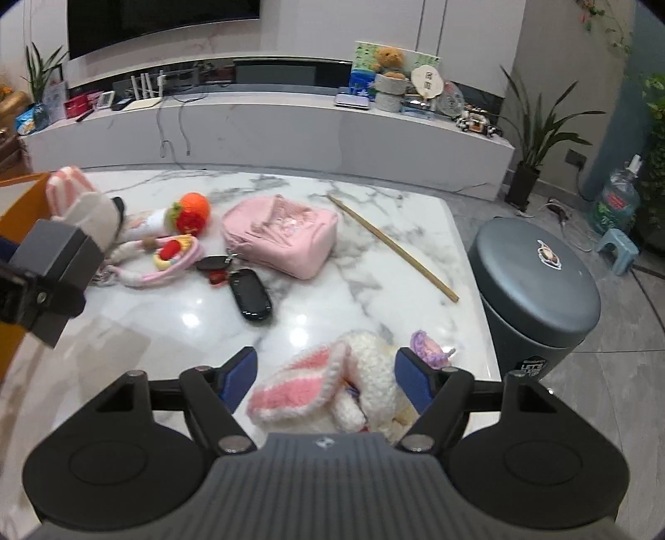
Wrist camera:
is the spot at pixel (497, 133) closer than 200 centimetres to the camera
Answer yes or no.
Yes.
